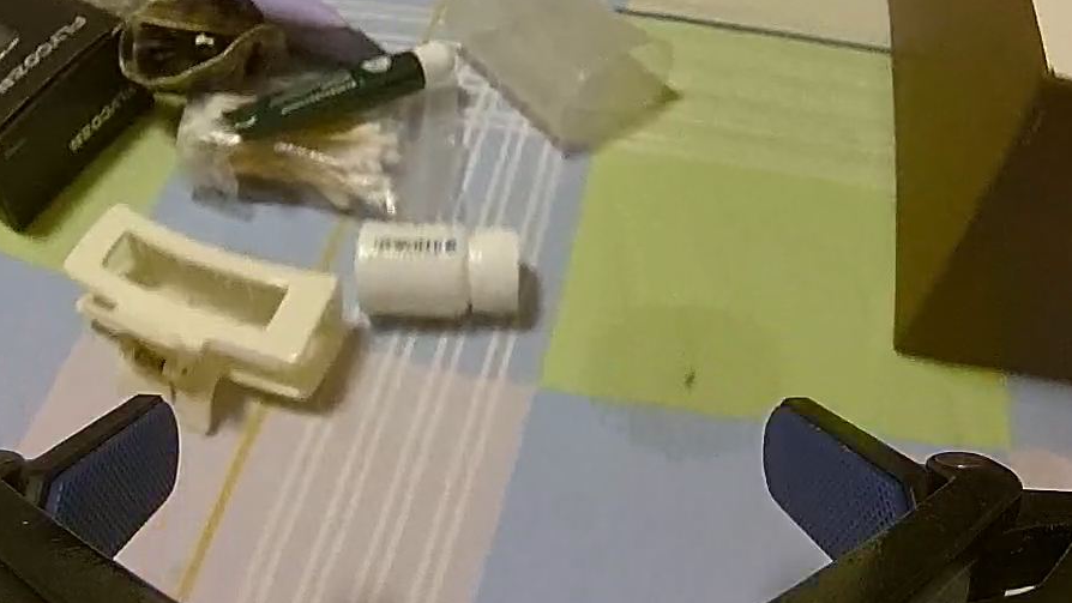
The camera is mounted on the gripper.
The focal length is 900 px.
Taking its longest dimension, the white bottle located at <410, 271> measures about 5 cm.
The breadth of the white bottle located at <410, 271> is about 3 cm.
